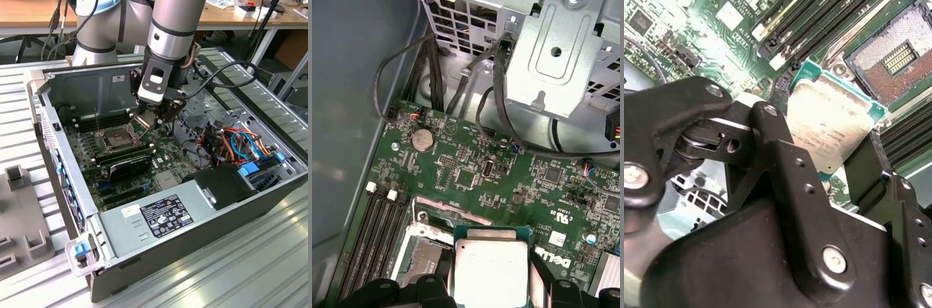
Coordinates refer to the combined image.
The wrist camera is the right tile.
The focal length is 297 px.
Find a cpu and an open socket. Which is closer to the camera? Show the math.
Cpu: pixel (829, 120), depth ≈ 14.5 cm
Open socket: pixel (901, 54), depth ≈ 20.4 cm
Compare the depths: 14.5 < 20.4
Answer: cpu
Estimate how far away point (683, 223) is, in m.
0.19
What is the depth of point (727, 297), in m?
0.06
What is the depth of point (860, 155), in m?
0.15
